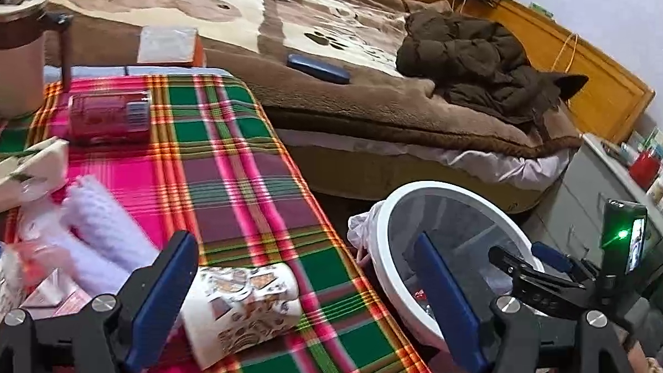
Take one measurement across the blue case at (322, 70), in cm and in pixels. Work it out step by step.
Actual size ≈ 15.6 cm
Endpoints: (286, 56), (350, 81)
Size in pixels = √((350 - 286)² + (81 - 56)²) = 69 px
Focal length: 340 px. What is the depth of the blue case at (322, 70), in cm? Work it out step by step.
Depth = focal length · actual size / size in pixels = 340 · 15.6 / 69 = 76.9 cm
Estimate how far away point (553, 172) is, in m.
0.784
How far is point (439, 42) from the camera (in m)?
0.901
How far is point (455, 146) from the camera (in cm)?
73.6
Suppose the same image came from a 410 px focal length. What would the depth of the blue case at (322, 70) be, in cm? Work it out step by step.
Depth = focal length · actual size / size in pixels = 410 · 15.6 / 69 = 92.7 cm
